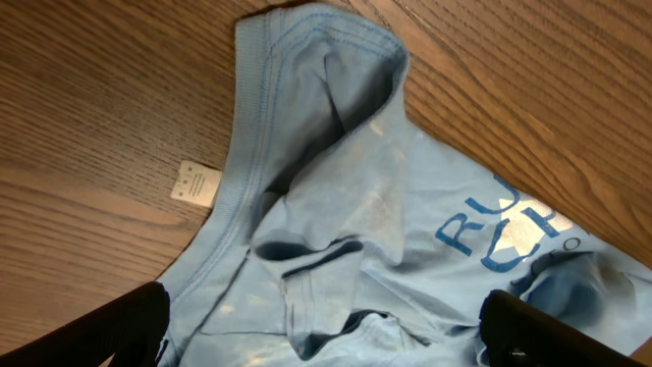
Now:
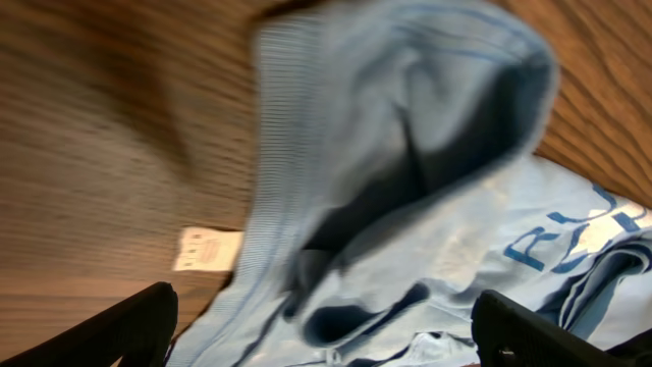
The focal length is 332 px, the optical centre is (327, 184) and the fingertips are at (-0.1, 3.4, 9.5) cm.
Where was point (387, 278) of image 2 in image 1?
[321, 211]
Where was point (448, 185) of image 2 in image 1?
[352, 129]
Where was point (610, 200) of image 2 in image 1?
[512, 191]
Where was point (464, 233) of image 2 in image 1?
[381, 189]
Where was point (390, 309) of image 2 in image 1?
[329, 251]
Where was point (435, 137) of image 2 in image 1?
[344, 100]
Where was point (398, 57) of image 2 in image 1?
[318, 48]
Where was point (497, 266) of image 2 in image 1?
[429, 246]
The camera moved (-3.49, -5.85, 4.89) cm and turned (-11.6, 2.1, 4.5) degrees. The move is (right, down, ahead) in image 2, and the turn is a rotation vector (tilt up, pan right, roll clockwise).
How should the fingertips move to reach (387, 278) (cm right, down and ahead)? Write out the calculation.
In image 1: (321, 211)
Lens distortion: small
With the camera's turn undone = (321, 211) rotated by (11.6, -2.1, -4.5) degrees = (308, 144)
Parallax in y = 144 - 278 = -134 px
Pixels from centre = 144 - 184 = -40 px
Depth = (focal length · move down - pixels from centre · move ahead) / parallax = (332 · (-5.85) - (-40) · 4.89) / (-134) = (-1942.2 - (-195.6)) / (-134) = -1746.6 / (-134) = 13.0 cm
Right of the camera = (x - centre x) · depth / focal length = (387 - 327) · 13.0 / 332 = 2.3 cm
Down from the camera = (y - centre y) · depth / focal length = (278 - 184) · 13.0 / 332 = 3.7 cm
From the fingertips = (right, down, depth) - fingertips = (2.3, 3.7, 13.0) - (-0.1, 3.4, 9.5) = (2.4, 0.3, 3.5) cm
Between the fingers? no
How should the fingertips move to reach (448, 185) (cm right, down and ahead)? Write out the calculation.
In image 1: (352, 129)
Lens distortion: small
With the camera's turn undone = (352, 129) rotated by (11.6, -2.1, -4.5) degrees = (333, 55)
Parallax in y = 55 - 185 = -130 px
Pixels from centre = 55 - 184 = -129 px
Depth = (focal length · move down - pixels from centre · move ahead) / parallax = (332 · (-5.85) - (-129) · 4.89) / (-130) = (-1942.2 - (-630.81)) / (-130) = -1311.39 / (-130) = 10.1 cm
Right of the camera = (x - centre x) · depth / focal length = (448 - 327) · 10.1 / 332 = 3.7 cm
Down from the camera = (y - centre y) · depth / focal length = (185 - 184) · 10.1 / 332 = 0.0 cm
From the fingertips = (right, down, depth) - fingertips = (3.7, 0.0, 10.1) - (-0.1, 3.4, 9.5) = (3.8, -3.4, 0.6) cm
Between the fingers? no
